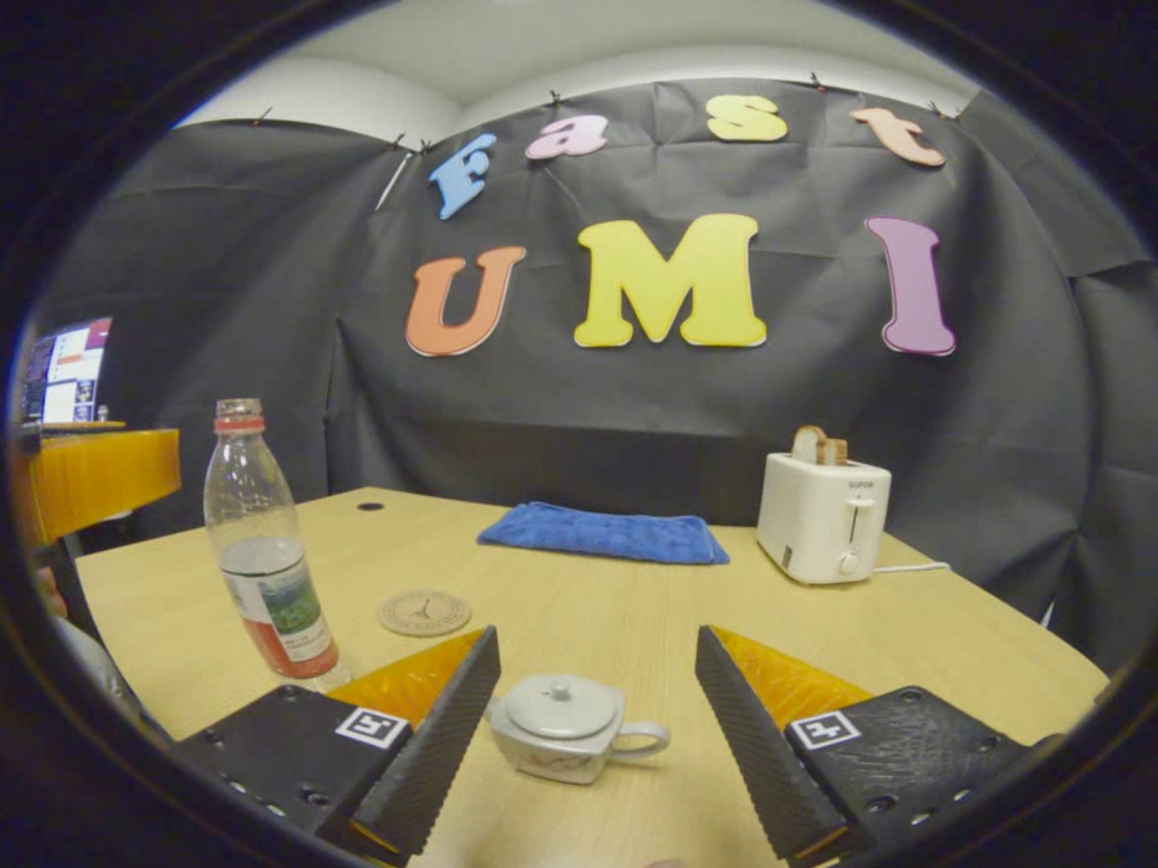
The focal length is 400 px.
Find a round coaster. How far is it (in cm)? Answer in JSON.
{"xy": [424, 612], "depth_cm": 32.9}
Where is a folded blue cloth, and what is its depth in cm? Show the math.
Pixel: (606, 532)
Edge pixels: (496, 522), (719, 544)
Span in the image = √((719 − 496)² + (544 − 522)²) = 224 px
Actual span ≈ 35.2 cm
Distance = focal length × actual span / span in the image = 400 × 35.2 / 224 = 62.9 cm
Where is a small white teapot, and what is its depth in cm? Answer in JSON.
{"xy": [566, 734], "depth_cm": 13.2}
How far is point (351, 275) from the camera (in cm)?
88.5
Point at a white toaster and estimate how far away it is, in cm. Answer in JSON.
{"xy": [822, 516], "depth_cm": 41.4}
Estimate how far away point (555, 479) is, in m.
0.76
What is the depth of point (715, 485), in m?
0.68
